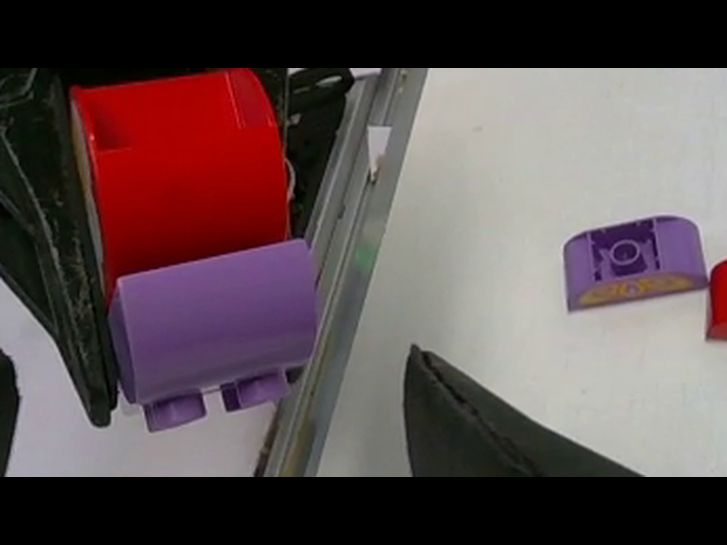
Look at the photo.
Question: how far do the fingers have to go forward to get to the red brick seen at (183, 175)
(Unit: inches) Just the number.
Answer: 0.7

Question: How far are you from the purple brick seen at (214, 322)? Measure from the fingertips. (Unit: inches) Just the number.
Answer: 0.7

